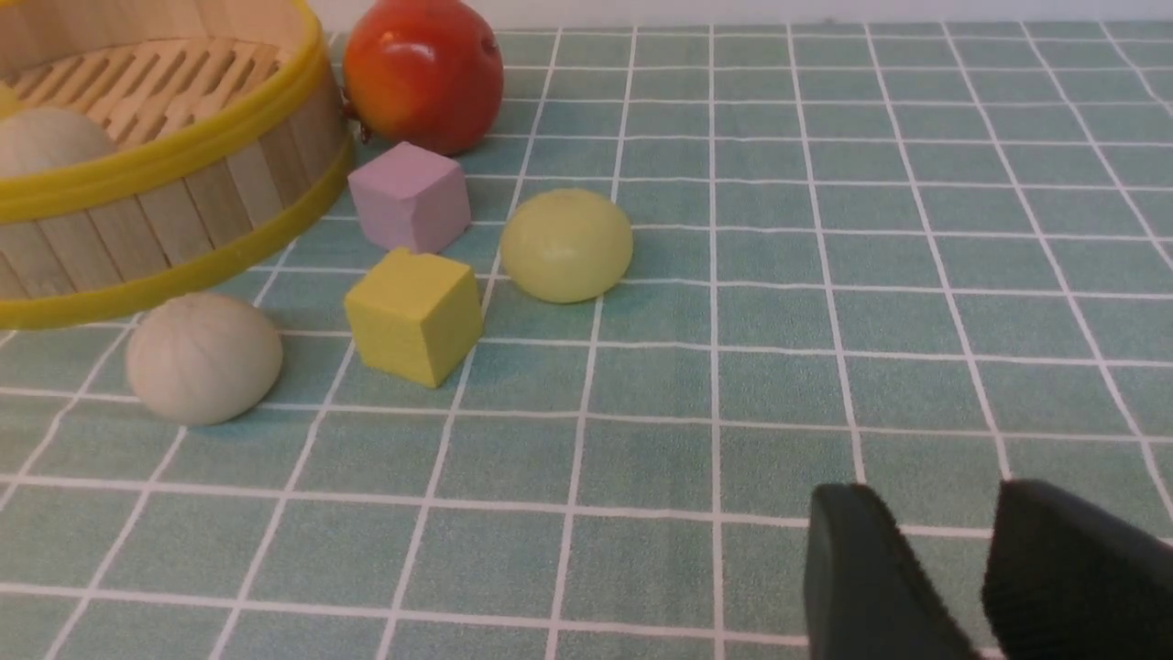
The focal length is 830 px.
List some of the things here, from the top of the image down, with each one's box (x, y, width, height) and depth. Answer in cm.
- yellow wooden basket: [0, 0, 355, 329]; 33.6 cm
- yellow round object: [0, 82, 23, 37]; 39.1 cm
- beige round object: [0, 106, 118, 72]; 33.5 cm
- pink cube: [348, 142, 123, 112]; 34.8 cm
- yellow round object: [500, 189, 133, 114]; 32.5 cm
- yellow cube: [344, 248, 140, 141]; 29.2 cm
- beige round object: [126, 292, 157, 133]; 28.7 cm

